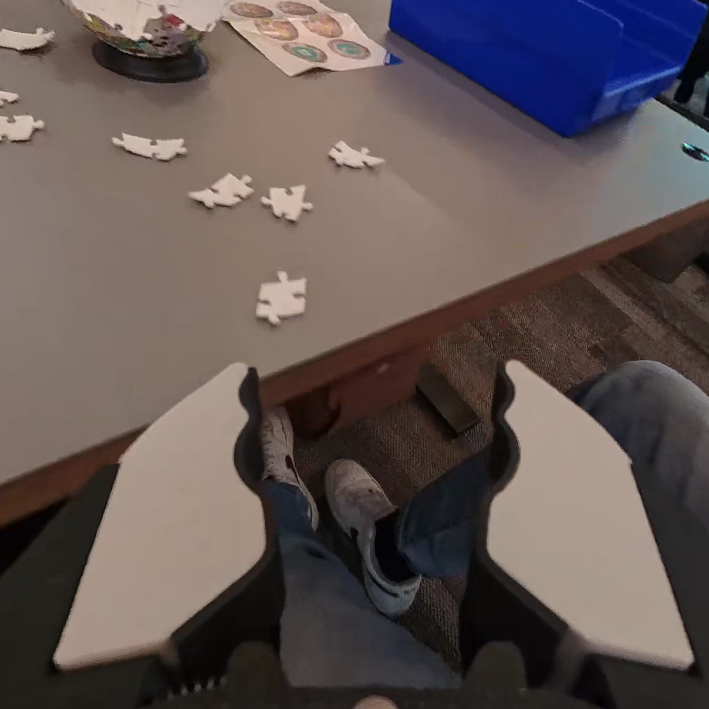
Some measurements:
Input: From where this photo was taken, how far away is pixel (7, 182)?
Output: 12.4 in.
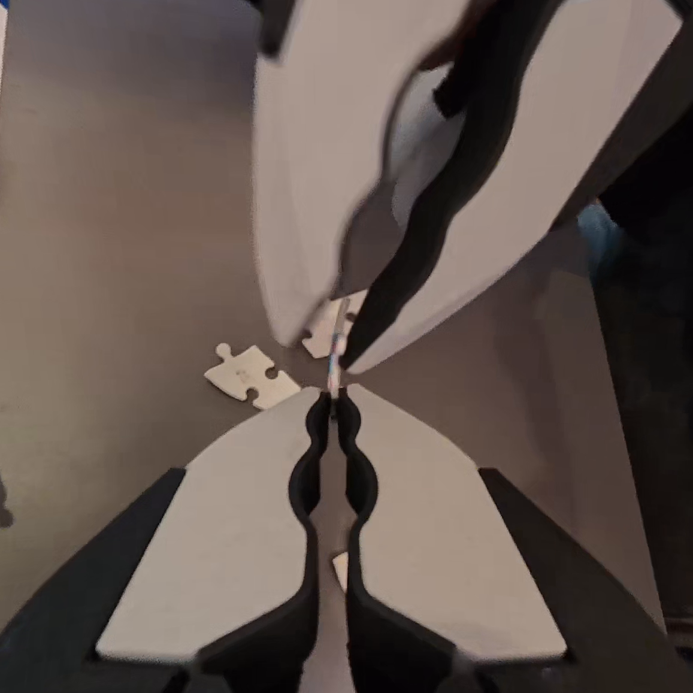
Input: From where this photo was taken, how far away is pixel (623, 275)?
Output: 15.7 in.
